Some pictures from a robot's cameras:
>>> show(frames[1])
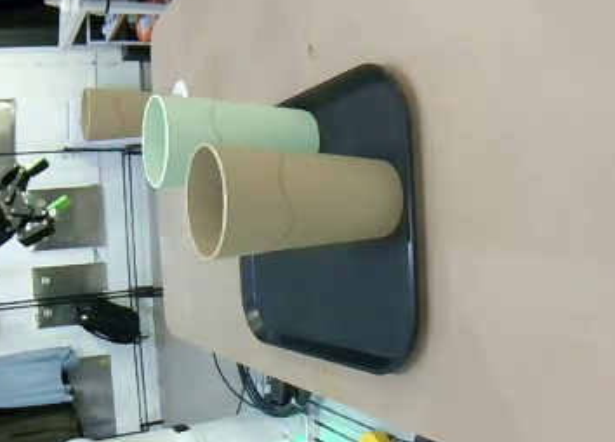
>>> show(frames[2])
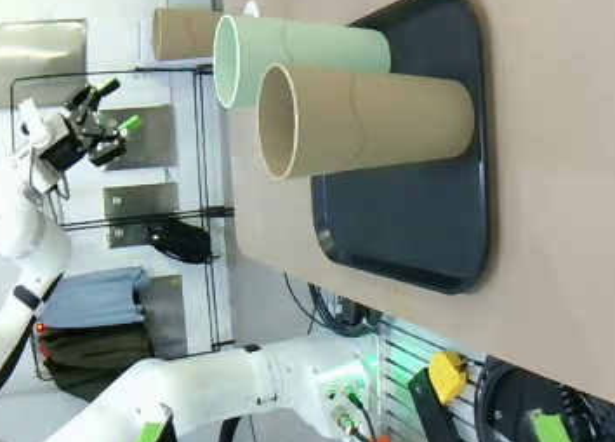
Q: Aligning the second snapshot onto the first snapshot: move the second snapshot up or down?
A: Down.
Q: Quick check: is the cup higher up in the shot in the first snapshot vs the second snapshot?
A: No.
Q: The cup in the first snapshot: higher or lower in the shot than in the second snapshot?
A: Lower.
